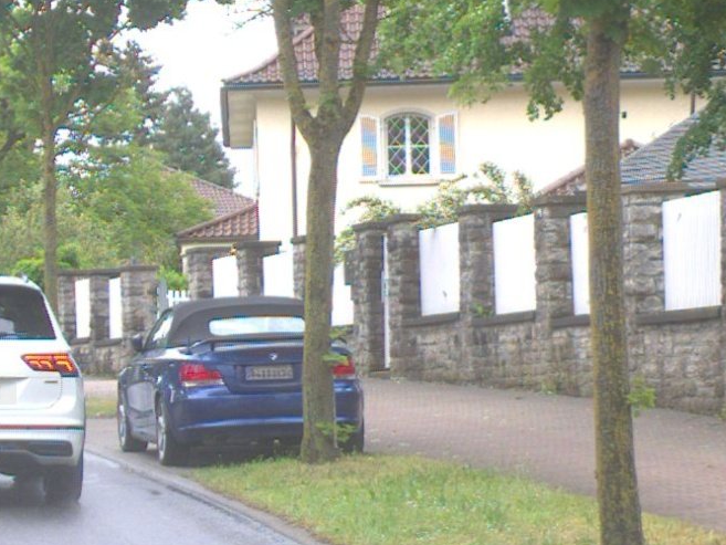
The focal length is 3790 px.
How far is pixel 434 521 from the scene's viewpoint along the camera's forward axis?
2205cm

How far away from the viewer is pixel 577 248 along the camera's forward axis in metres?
40.6

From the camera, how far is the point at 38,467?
2591 centimetres

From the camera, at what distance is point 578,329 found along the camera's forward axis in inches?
1594

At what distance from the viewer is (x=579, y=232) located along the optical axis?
40.5 m

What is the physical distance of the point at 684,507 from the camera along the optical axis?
21.9m

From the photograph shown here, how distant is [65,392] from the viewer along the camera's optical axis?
2601 cm

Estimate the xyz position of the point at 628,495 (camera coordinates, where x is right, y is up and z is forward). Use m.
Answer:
(1.63, -1.36, 23.26)

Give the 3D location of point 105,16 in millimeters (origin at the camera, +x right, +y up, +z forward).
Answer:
(-3138, 3104, 46222)

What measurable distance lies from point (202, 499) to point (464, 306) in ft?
64.7

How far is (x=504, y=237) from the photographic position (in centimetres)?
4380

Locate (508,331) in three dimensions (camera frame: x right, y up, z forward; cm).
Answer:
(167, -66, 4360)

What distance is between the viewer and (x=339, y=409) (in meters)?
29.1
